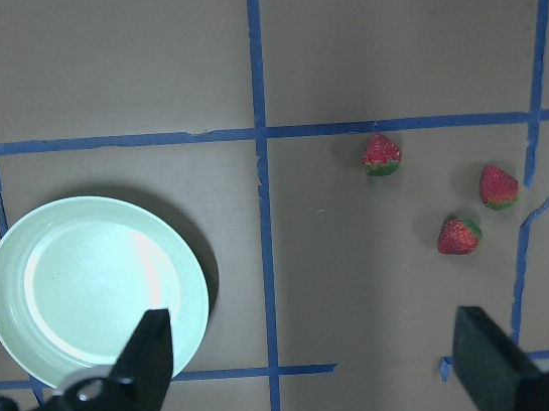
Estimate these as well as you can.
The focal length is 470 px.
Looking at the gripper, is the red strawberry at (x=383, y=156) off to its left or its right? From the hand's current position, the red strawberry at (x=383, y=156) is to the right.
How far forward along the tool axis does the red strawberry at (x=383, y=156) sit relative to the gripper's fingertips? Along the tool axis, the red strawberry at (x=383, y=156) sits beyond the tool tip by 23.8cm.
